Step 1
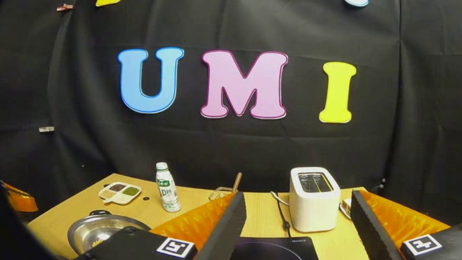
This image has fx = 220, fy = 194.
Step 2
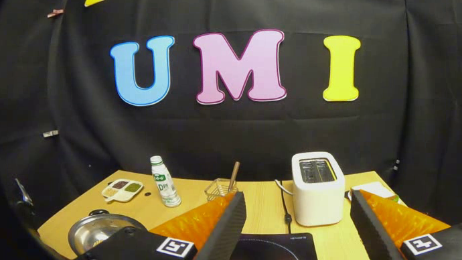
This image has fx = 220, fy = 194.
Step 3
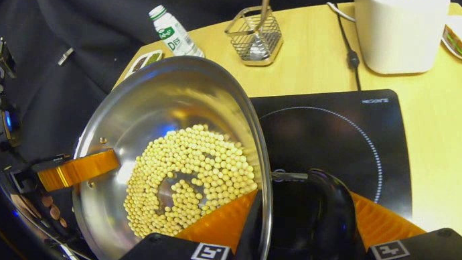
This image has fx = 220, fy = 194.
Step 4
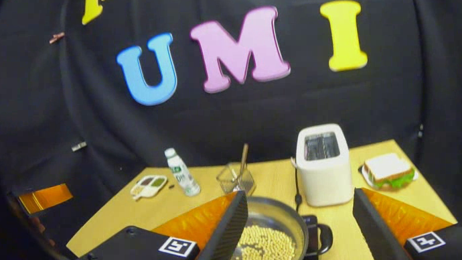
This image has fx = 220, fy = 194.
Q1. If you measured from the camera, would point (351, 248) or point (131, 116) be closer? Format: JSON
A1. {"value": "point (351, 248)"}

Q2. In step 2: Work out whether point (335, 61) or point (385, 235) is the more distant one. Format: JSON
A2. {"value": "point (335, 61)"}

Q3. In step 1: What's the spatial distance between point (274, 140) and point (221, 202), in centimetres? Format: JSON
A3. {"value_cm": 84.2}

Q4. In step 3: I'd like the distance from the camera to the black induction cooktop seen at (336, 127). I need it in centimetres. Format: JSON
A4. {"value_cm": 23.9}

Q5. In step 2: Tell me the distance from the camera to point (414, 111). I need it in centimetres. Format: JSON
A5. {"value_cm": 72.8}

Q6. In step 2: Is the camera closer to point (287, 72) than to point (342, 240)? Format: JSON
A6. {"value": false}

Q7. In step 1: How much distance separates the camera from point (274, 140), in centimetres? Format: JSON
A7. {"value_cm": 95.9}

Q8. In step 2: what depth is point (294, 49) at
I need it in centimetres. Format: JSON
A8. {"value_cm": 79.0}

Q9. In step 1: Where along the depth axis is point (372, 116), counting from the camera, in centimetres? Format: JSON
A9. {"value_cm": 88.7}

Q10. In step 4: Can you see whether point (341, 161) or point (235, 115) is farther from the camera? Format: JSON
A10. {"value": "point (235, 115)"}

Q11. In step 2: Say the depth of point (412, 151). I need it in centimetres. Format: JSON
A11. {"value_cm": 75.3}

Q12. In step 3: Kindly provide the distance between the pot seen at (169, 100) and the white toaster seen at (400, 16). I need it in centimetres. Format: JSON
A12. {"value_cm": 30.5}

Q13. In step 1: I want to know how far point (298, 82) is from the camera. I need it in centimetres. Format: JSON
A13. {"value_cm": 89.2}

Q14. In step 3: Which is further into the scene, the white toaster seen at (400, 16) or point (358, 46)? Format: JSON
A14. {"value": "point (358, 46)"}

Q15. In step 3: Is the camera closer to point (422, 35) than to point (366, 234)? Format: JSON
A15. {"value": false}

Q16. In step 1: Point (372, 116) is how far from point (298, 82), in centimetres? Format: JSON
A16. {"value_cm": 42.3}

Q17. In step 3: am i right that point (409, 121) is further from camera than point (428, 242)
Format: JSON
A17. {"value": true}

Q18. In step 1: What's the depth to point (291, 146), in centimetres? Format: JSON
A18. {"value_cm": 95.5}

